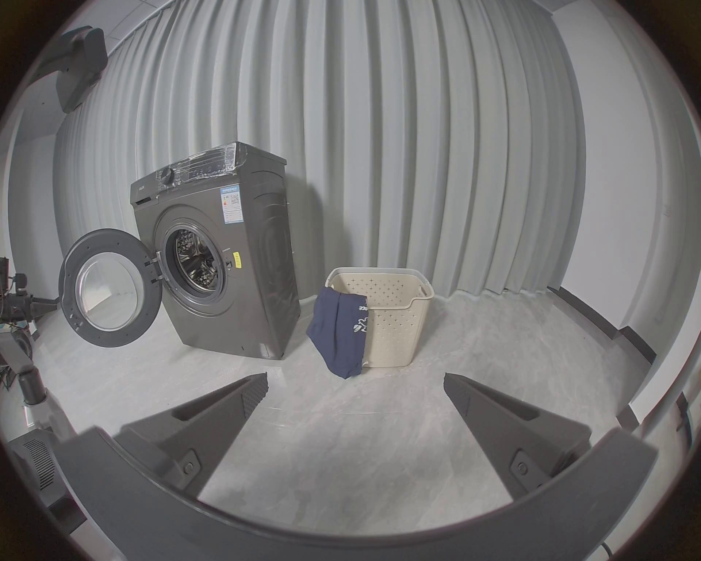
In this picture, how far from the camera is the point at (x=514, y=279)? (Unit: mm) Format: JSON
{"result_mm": 1211}
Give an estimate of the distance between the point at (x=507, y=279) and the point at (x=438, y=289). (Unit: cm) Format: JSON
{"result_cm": 62.7}
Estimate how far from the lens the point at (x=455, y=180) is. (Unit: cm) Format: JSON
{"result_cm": 94.1}
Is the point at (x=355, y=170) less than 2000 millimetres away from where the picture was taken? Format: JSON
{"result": true}
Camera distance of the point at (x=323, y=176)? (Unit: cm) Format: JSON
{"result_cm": 90.3}
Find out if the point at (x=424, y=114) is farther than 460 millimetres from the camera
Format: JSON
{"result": true}
